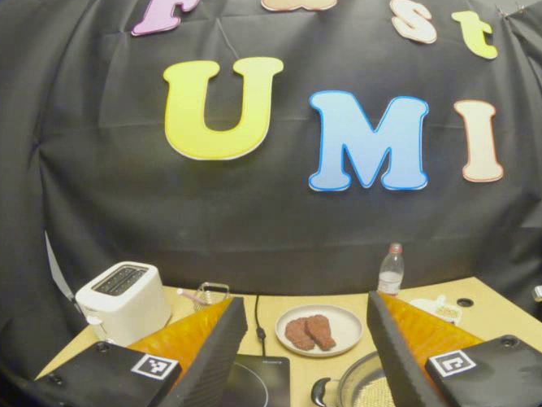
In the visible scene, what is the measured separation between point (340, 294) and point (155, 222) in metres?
0.622

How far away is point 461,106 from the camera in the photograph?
1.964 ft

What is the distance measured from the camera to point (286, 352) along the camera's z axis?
508 millimetres

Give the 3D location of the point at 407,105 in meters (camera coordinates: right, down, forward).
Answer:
(0.386, -0.314, 0.618)

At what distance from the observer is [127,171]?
699 mm

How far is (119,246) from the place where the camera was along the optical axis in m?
0.768

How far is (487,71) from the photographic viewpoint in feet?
1.874

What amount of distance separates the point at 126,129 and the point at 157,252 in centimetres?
44.1

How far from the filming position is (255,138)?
67.2cm

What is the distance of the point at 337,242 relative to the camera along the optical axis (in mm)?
730

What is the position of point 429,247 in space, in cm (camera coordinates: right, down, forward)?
(49.9, 17.0, 71.1)

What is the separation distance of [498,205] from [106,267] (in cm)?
140.6

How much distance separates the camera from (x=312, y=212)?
0.711 meters

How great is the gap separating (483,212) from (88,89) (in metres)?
1.430

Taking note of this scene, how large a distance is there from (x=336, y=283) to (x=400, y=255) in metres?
0.252

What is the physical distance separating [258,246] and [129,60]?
2.616ft

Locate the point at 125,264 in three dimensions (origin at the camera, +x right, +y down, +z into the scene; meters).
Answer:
(-0.387, 0.189, 0.595)

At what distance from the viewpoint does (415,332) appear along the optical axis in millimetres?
92
